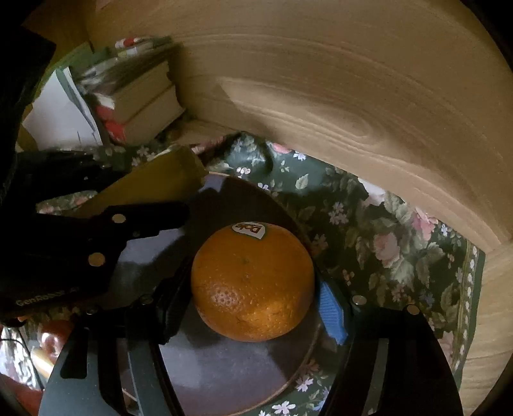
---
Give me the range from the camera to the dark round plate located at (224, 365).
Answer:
10.3 cm.
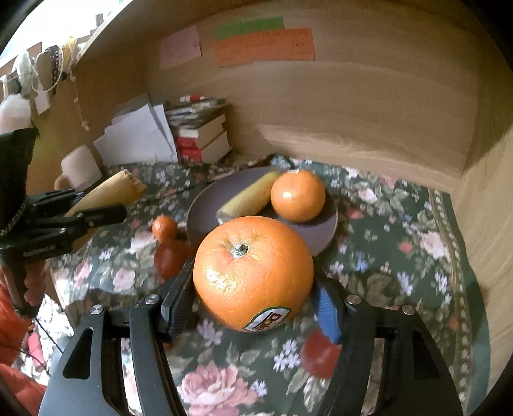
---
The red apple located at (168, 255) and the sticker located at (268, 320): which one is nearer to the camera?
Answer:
The sticker.
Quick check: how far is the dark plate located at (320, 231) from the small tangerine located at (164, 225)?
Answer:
19.2 cm.
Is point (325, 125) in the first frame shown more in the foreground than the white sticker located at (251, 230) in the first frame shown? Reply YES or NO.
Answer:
NO.
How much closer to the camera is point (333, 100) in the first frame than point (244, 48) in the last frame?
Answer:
12.9 cm.
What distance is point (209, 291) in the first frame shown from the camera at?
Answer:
8.1 cm.
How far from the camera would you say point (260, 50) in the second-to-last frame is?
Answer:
14.1 cm.
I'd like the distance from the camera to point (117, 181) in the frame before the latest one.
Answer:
9.2 cm.
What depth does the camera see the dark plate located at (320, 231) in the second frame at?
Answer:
22.1 cm.
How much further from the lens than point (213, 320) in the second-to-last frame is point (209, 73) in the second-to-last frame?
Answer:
11.0 cm.
